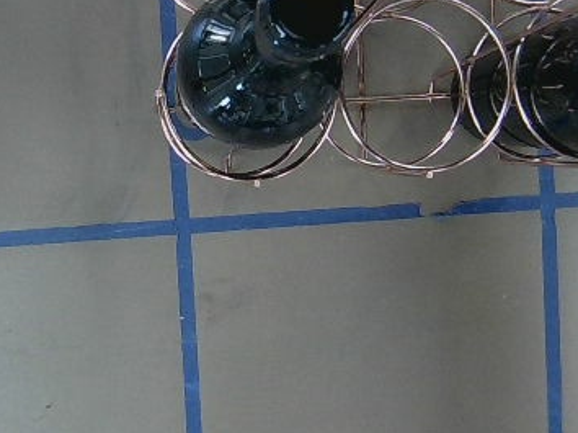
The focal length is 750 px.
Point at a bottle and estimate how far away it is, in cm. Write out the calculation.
Location: (283, 93)
Edge pixels: (183, 36), (341, 67)
Size in pixels = √((341 − 183)² + (67 − 36)²) = 161 px
True size ≈ 6.9 cm
Distance from the camera = focal length × true size ÷ size in pixels = 750 × 6.9 ÷ 161 = 32.1 cm
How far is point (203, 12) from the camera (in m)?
0.33
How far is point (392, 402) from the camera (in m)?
0.49
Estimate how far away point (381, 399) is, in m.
0.49
